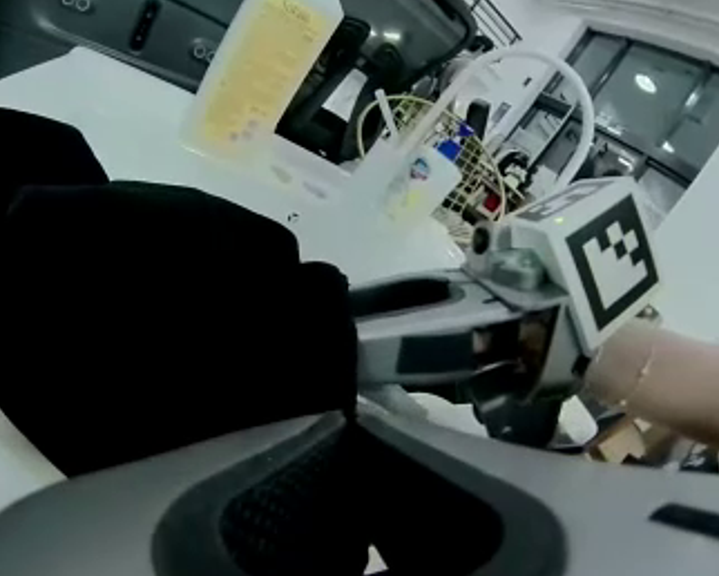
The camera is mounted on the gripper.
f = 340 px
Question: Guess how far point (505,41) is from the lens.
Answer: About 580.5 cm from the camera.

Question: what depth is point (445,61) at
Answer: That's 101.2 cm.

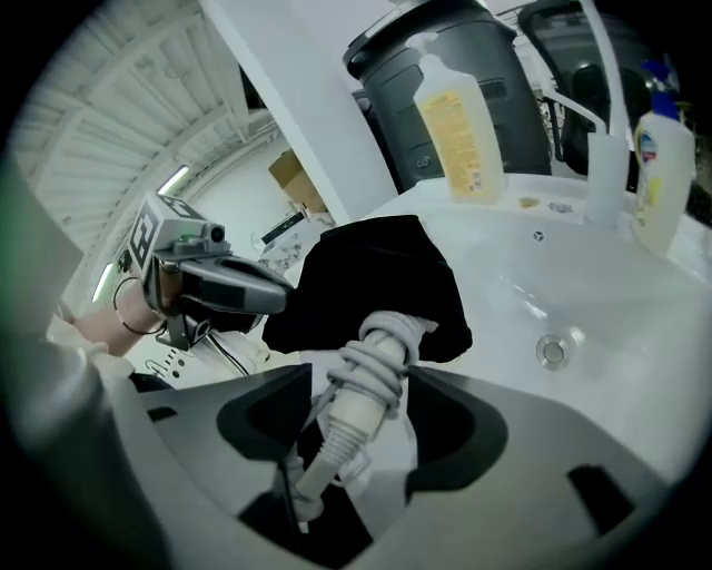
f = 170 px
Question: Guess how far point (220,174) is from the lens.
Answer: About 259.3 cm from the camera.

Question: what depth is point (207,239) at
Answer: That's 14.2 cm.

